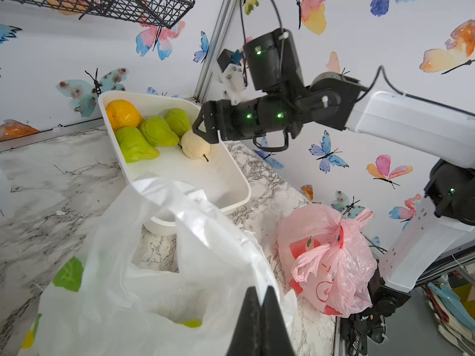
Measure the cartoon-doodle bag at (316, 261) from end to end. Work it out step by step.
True size ≈ 19.6 cm
Opposite edges: (281, 264), (373, 257)
Apparent size = sqrt((373 - 281)^2 + (264 - 257)^2) = 92 px
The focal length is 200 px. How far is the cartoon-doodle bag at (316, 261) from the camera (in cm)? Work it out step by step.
Distance = focal length * true size / apparent size = 200 * 19.6 / 92 = 42.6 cm
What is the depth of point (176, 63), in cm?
60.2
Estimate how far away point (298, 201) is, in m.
0.690
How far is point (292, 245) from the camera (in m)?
0.459
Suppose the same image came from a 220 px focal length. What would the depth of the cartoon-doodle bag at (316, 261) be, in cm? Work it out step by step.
Distance = focal length * true size / apparent size = 220 * 19.6 / 92 = 46.9 cm
